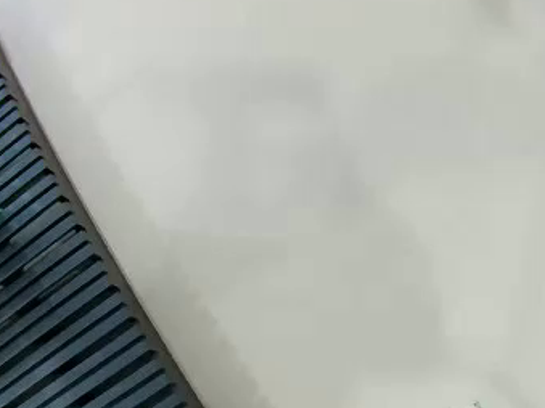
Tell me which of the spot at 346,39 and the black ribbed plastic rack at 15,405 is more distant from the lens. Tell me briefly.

The spot at 346,39 is deeper.

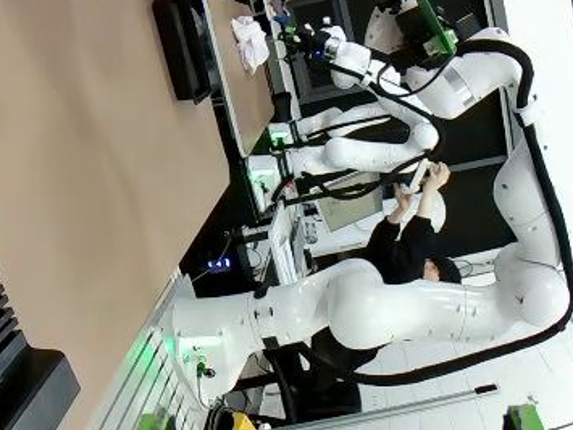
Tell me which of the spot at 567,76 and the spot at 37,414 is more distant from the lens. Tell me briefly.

The spot at 567,76 is deeper.

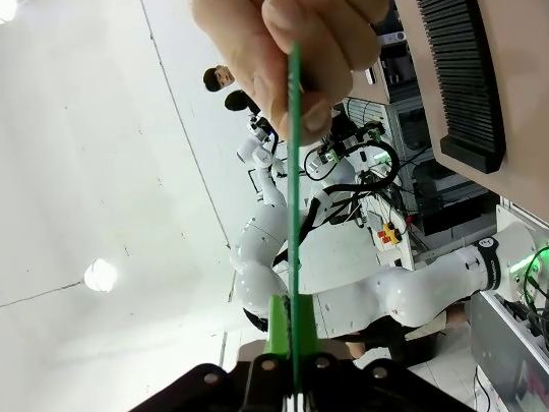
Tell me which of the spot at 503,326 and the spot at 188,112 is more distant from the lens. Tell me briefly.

The spot at 188,112 is deeper.

